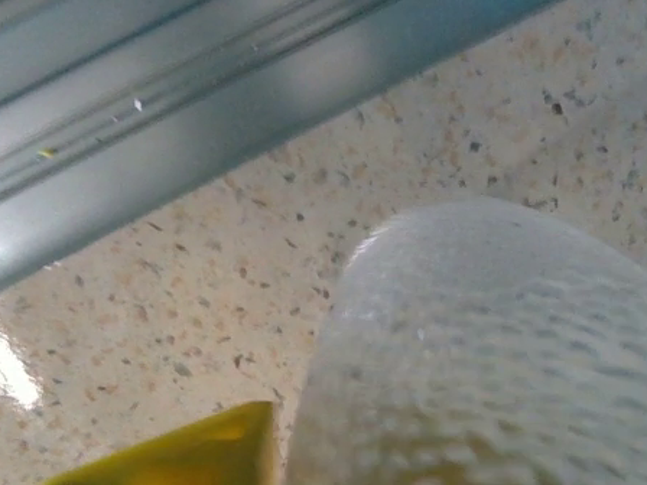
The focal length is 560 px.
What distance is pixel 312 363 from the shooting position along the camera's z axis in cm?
12.6

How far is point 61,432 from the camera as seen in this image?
12.6 cm

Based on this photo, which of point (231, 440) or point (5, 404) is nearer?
point (231, 440)

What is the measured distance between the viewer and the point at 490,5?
12.0 centimetres

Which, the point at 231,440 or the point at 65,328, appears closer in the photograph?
the point at 231,440

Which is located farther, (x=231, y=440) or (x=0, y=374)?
(x=0, y=374)

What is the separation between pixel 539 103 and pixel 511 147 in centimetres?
1.1

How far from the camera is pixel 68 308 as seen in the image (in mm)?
120

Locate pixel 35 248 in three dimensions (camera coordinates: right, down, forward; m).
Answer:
(-0.063, 0.001, 0.120)

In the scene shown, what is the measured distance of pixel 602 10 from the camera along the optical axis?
12.2 centimetres

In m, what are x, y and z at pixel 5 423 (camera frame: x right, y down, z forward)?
(-0.072, 0.041, 0.124)

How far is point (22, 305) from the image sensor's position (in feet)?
0.387

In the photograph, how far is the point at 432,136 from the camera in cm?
12.3

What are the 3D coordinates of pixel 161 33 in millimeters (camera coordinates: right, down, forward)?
(-34, -44, 114)

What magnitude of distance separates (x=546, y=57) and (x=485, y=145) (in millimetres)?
23

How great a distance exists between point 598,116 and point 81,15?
0.115 meters

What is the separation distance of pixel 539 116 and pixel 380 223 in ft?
0.139

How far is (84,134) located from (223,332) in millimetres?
53

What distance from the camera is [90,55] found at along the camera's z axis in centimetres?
11.5

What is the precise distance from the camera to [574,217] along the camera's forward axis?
0.437 feet

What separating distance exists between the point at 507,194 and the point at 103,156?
0.090 metres
